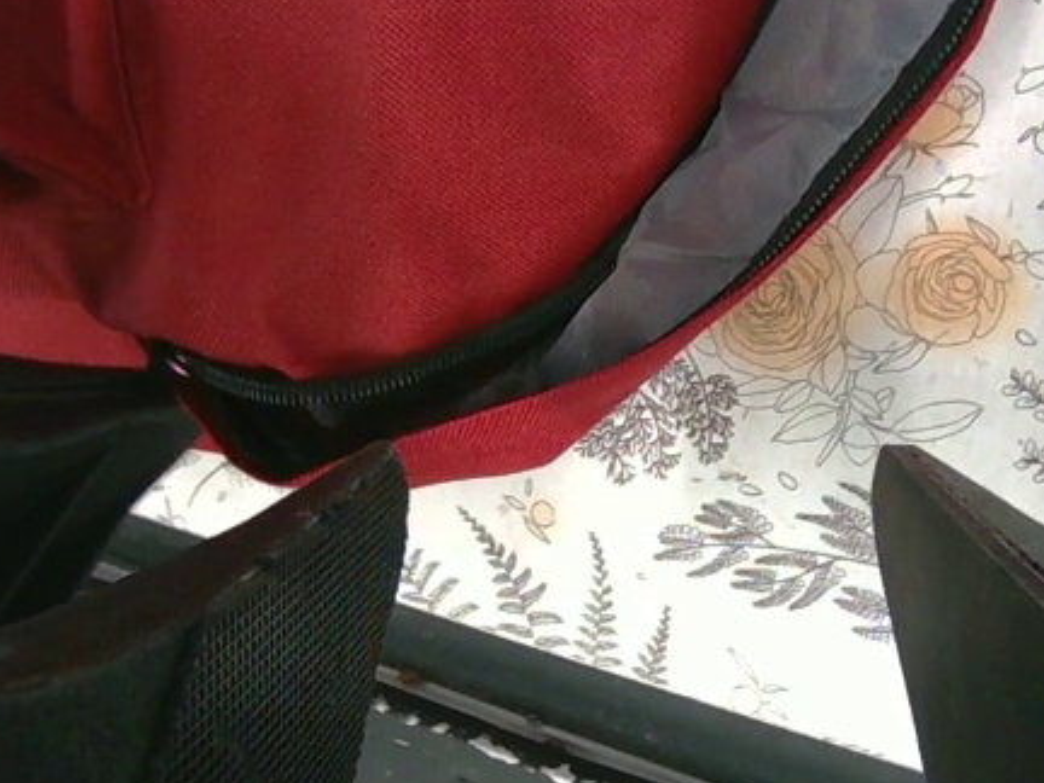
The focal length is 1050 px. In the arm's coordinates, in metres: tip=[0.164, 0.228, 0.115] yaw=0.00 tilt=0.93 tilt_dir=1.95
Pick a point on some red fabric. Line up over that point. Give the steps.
Red fabric: pixel (315, 13)
Going straight down, the gripper lands at: (859, 407)
Error right in the image ≈ -0.073 m
Error up in the image ≈ 0.079 m
Image right, in the arm's axes = (cos(yaw), sin(yaw)) = (cos(0.00), sin(0.00)) = (1.000, 0.000)
Image up, in the arm's axes = (-sin(yaw), cos(yaw)) = (0.000, 1.000)
Move = error right × image right + error up × image up = -0.073 × (1.000, 0.000) + 0.079 × (0.000, 1.000) = (-0.073, 0.079) m
Target = tip + move = (0.164, 0.228) + (-0.073, 0.079) = (0.091, 0.307) m
Length of the move = √((-0.073)² + 0.079²) = 0.108 m
Lined up before moving (within 0.02 m)? 0.108 ≥ 0.02, so no
